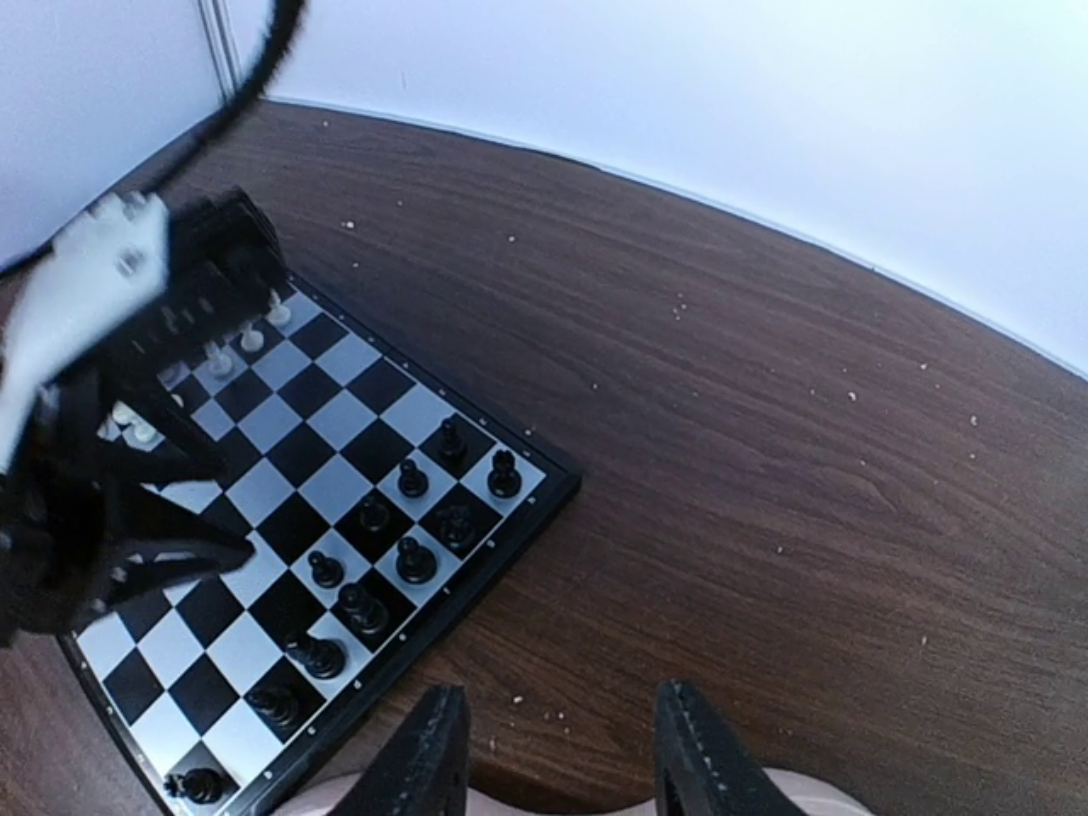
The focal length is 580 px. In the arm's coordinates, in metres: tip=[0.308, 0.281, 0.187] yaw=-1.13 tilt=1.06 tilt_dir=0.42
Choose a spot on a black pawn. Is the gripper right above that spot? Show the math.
Black pawn: pixel (417, 565)
Spot straight below the gripper: (550, 755)
Error right in the picture ≈ -0.062 m
Error up in the picture ≈ 0.086 m
Picture right, in the arm's axes = (cos(yaw), sin(yaw)) = (cos(-1.13), sin(-1.13)) = (0.427, -0.904)
Picture up, in the arm's axes = (-sin(yaw), cos(yaw)) = (0.904, 0.427)
Move = error right × picture right + error up × picture up = -0.062 × (0.427, -0.904) + 0.086 × (0.904, 0.427) = (0.051, 0.093) m
Goal = tip + move = (0.308, 0.281) + (0.051, 0.093) = (0.359, 0.374) m
Distance to move = √(0.051² + 0.093²) = 0.106 m
Lined up (within 0.02 m)? 0.106 ≥ 0.02, so no
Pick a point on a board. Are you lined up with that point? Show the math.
Board: pixel (315, 417)
Spot straight below the gripper: (550, 755)
Error right in the picture ≈ -0.135 m
Error up in the picture ≈ 0.173 m
Picture right, in the arm's axes = (cos(yaw), sin(yaw)) = (cos(-1.13), sin(-1.13)) = (0.427, -0.904)
Picture up, in the arm's axes = (-sin(yaw), cos(yaw)) = (0.904, 0.427)
Move = error right × picture right + error up × picture up = -0.135 × (0.427, -0.904) + 0.173 × (0.904, 0.427) = (0.099, 0.196) m
Goal = tip + move = (0.308, 0.281) + (0.099, 0.196) = (0.407, 0.477) m
Distance to move = √(0.099² + 0.196²) = 0.220 m
Lined up (within 0.02 m)? 0.220 ≥ 0.02, so no
